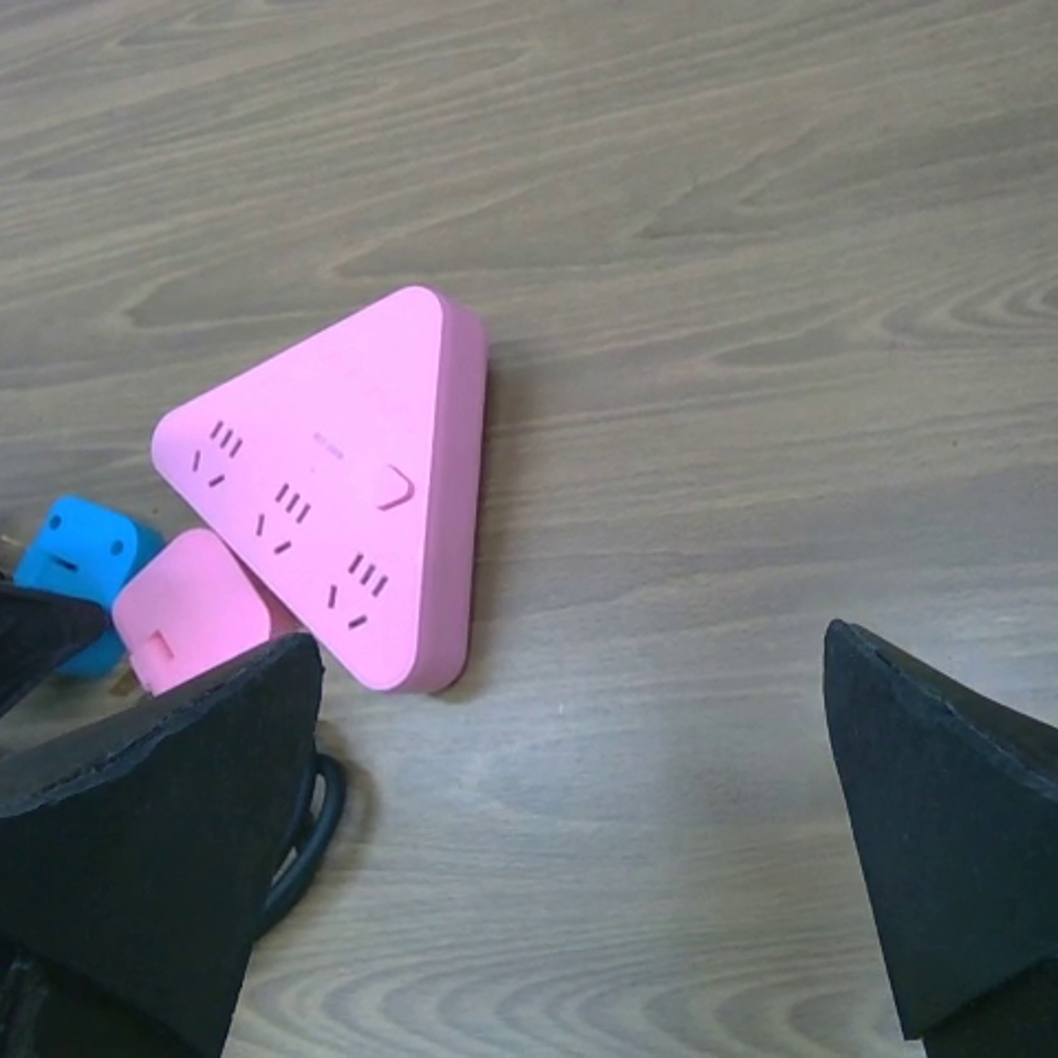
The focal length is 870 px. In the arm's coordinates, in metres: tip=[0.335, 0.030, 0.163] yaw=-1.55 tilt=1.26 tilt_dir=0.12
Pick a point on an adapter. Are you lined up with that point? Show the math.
Adapter: pixel (327, 461)
Where the gripper would land if lowered straight down: (708, 750)
Error right in the picture ≈ -0.118 m
Error up in the picture ≈ 0.095 m
Picture right, in the arm's axes = (cos(yaw), sin(yaw)) = (cos(-1.55), sin(-1.55)) = (0.021, -1.000)
Picture up, in the arm's axes = (-sin(yaw), cos(yaw)) = (1.000, 0.021)
Move = error right × picture right + error up × picture up = -0.118 × (0.021, -1.000) + 0.095 × (1.000, 0.021) = (0.093, 0.120) m
Target = tip + move = (0.335, 0.030) + (0.093, 0.120) = (0.428, 0.150) m
Distance to move = √(0.093² + 0.120²) = 0.152 m
Lined up (within 0.02 m)? 0.152 ≥ 0.02, so no
